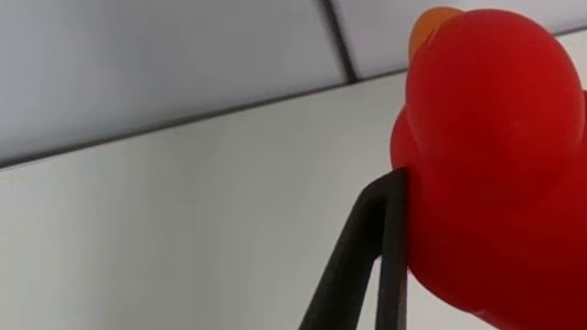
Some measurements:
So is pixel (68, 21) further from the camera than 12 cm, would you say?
yep
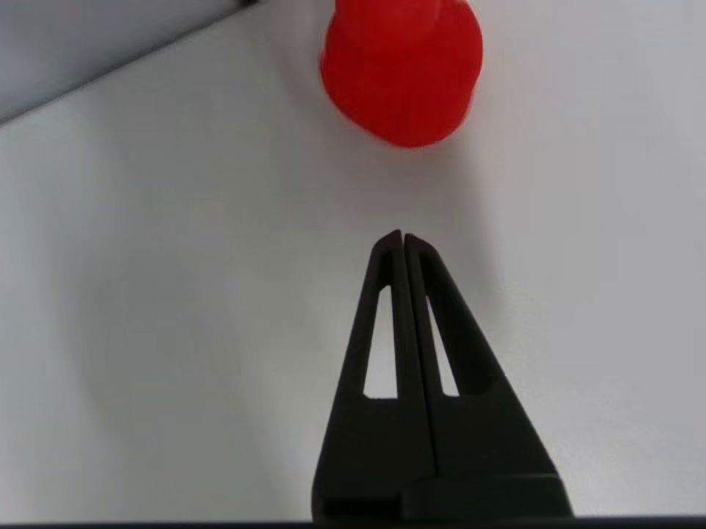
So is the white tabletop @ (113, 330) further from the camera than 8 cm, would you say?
yep
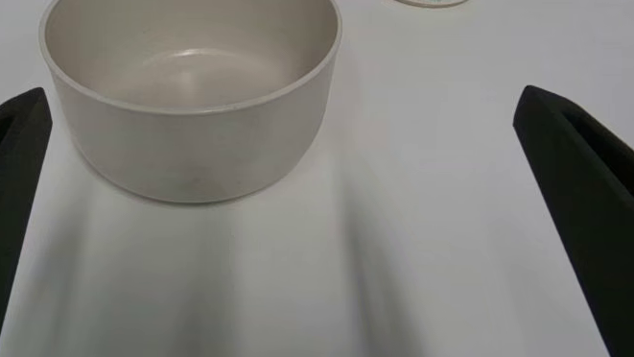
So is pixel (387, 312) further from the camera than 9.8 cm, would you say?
yep
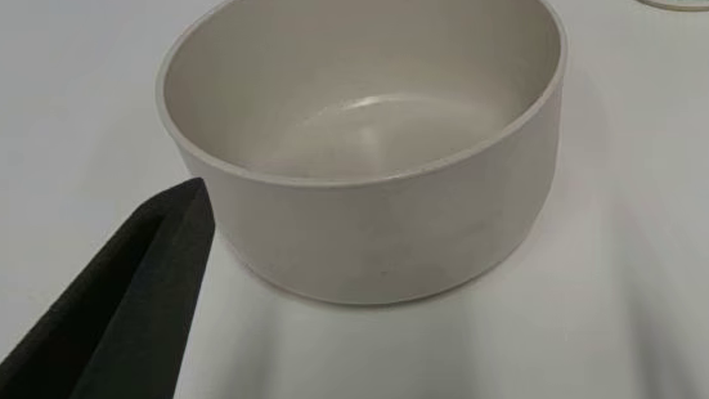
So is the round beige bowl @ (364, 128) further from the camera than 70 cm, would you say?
nope
